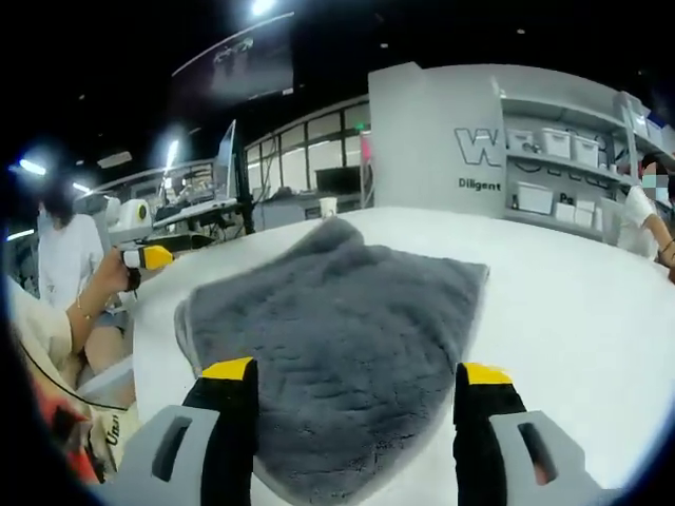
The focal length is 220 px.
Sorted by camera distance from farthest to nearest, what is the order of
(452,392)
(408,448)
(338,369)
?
(338,369) → (452,392) → (408,448)

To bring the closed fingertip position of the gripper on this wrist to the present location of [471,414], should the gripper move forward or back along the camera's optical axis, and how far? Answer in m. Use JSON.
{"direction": "back", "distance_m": 0.067}

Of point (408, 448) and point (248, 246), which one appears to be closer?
point (408, 448)

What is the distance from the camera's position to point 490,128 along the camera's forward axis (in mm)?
1811

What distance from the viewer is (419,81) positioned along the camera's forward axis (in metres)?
2.030

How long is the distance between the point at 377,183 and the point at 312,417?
297.7 cm

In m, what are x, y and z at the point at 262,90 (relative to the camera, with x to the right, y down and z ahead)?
(-0.251, -0.498, 0.459)

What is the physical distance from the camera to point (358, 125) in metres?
3.317

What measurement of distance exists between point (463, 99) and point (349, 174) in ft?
6.868

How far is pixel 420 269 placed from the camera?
329mm

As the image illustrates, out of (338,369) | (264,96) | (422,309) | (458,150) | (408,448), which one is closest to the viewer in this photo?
(408,448)

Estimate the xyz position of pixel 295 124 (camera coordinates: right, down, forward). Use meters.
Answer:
(-1.179, -3.041, 4.114)

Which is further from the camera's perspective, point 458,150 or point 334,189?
point 334,189

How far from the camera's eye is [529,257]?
0.373 m

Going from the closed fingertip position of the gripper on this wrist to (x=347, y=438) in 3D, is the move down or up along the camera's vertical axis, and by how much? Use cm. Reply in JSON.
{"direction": "down", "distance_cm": 4.9}

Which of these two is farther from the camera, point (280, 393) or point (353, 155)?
point (353, 155)

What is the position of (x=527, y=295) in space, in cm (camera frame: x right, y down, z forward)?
(24.9, 4.6, 23.5)

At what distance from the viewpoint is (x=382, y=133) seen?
252.6 cm

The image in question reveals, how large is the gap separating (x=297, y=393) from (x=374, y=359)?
6.6cm

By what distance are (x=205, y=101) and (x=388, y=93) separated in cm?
265.9

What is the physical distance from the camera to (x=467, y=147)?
2076mm

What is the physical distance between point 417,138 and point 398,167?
1.511 ft

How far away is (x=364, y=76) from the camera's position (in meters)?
2.528

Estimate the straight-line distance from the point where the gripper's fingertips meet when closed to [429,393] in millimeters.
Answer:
57

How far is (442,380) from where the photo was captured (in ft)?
0.451

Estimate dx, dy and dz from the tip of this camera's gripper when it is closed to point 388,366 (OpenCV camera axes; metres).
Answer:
(0.019, 0.025, 0.030)

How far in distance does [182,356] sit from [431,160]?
2.855 metres
